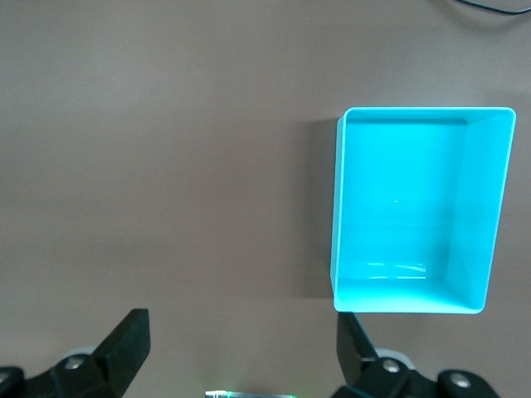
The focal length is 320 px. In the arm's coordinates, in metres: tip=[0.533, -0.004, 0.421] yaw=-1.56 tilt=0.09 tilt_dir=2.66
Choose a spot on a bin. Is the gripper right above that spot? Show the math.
Bin: at (336, 215)
Going straight down, the gripper lands at: (269, 187)
Gap right in the picture ~ 0.113 m
Gap up in the picture ~ -0.039 m
Picture right, in the arm's axes = (cos(yaw), sin(yaw)) = (cos(-1.56), sin(-1.56)) = (0.011, -1.000)
Picture up, in the arm's axes = (-sin(yaw), cos(yaw)) = (1.000, 0.011)
Move = gap right * picture right + gap up * picture up = 0.113 * (0.011, -1.000) + (-0.039) * (1.000, 0.011) = (-0.038, -0.113) m
Target = tip + move = (0.533, -0.004) + (-0.038, -0.113) = (0.495, -0.117) m
Distance to move = sqrt((-0.038)**2 + (-0.113)**2) = 0.119 m
Lined up (within 0.02 m)? 0.119 >= 0.02, so no
